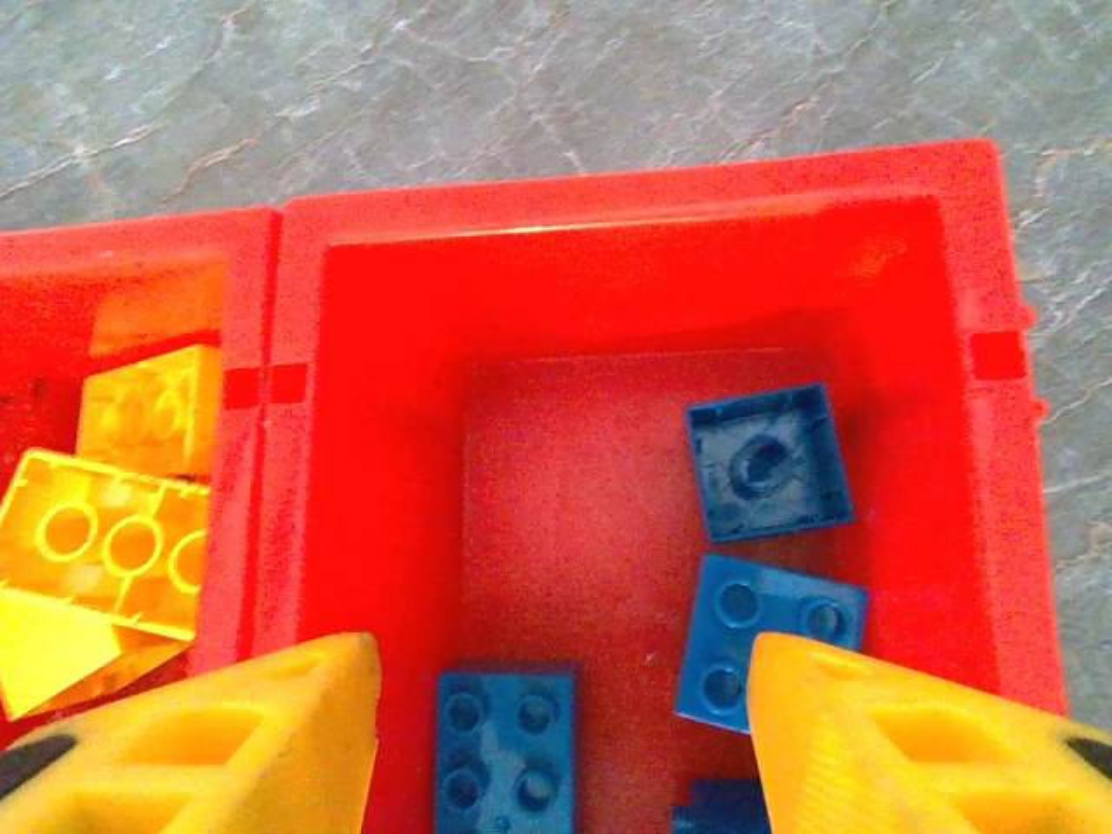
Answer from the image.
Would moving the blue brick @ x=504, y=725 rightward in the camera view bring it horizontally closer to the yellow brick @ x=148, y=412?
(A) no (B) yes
A

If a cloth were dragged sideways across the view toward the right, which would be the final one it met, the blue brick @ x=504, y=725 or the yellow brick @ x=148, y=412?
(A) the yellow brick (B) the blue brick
B

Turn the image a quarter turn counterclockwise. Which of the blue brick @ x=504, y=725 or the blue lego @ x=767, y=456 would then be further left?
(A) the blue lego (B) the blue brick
A

